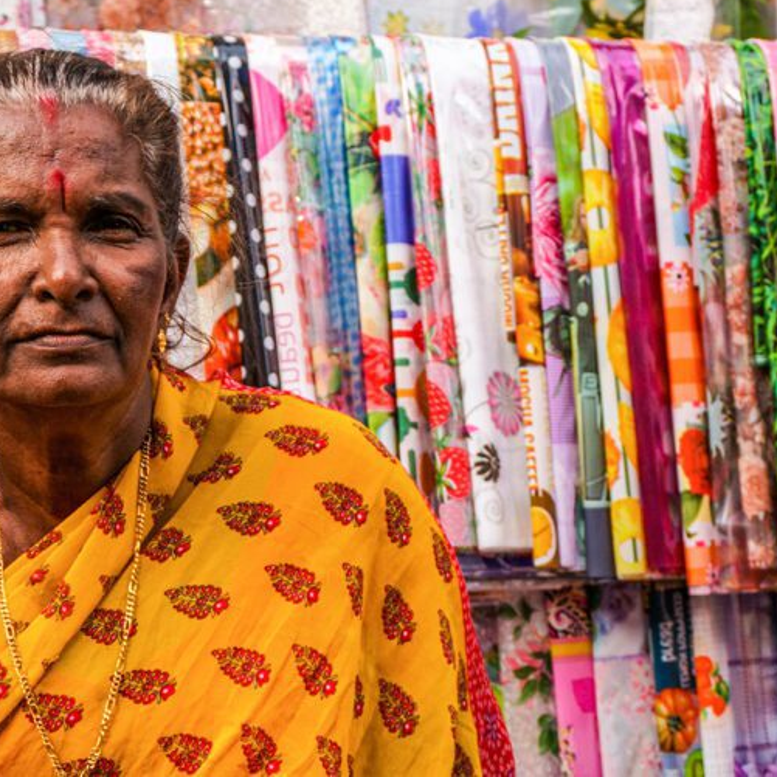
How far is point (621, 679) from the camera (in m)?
2.914
